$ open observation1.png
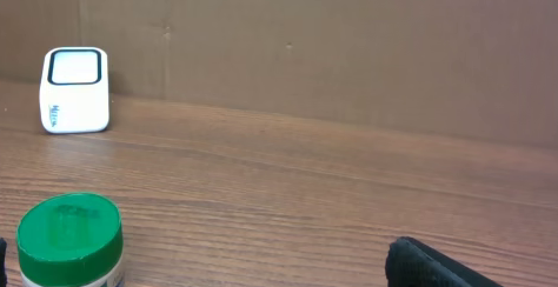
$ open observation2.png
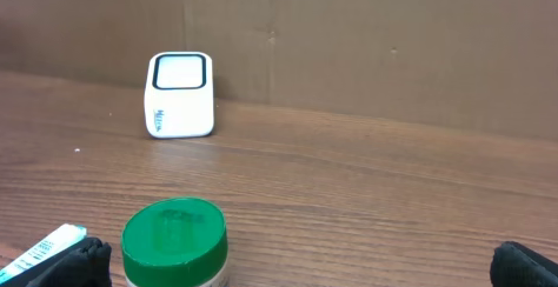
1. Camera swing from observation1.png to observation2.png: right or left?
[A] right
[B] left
[B] left
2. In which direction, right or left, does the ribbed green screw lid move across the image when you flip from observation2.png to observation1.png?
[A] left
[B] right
[A] left
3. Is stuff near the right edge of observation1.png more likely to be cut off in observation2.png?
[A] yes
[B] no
[A] yes
